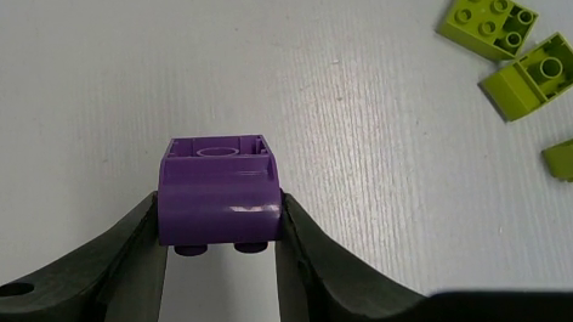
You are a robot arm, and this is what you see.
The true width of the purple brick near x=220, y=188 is 1.2 in.
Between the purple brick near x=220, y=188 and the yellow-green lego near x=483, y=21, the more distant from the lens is the yellow-green lego.
